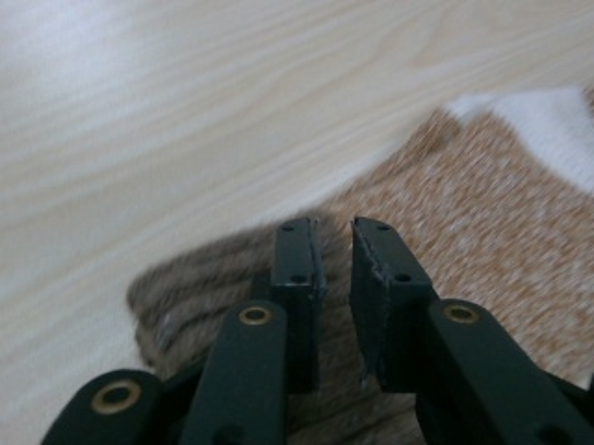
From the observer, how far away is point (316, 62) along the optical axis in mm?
197

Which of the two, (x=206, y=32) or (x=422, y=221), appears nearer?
(x=422, y=221)

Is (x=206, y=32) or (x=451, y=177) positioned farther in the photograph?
(x=206, y=32)

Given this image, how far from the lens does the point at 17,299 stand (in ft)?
0.468

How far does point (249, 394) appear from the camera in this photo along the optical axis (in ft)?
0.184

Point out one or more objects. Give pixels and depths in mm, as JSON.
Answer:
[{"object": "sock", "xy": [509, 223], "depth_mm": 165}, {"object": "ribbed cuff", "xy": [188, 306], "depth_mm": 129}]

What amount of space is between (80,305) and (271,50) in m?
0.142

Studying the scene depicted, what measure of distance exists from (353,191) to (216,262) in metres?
0.063

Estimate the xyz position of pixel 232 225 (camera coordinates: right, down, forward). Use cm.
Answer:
(-2.5, 0.1, 15.9)

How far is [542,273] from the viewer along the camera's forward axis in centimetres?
15.6

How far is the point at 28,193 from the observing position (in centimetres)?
16.0

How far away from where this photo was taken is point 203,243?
0.155 metres

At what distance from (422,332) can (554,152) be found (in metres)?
0.149

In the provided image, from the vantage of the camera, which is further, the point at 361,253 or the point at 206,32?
the point at 206,32

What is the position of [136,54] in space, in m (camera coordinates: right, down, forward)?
(-0.077, -0.081, 0.193)

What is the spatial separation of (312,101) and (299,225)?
0.087 metres

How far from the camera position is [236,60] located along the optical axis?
19.5 centimetres

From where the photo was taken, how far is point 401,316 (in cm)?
8.0
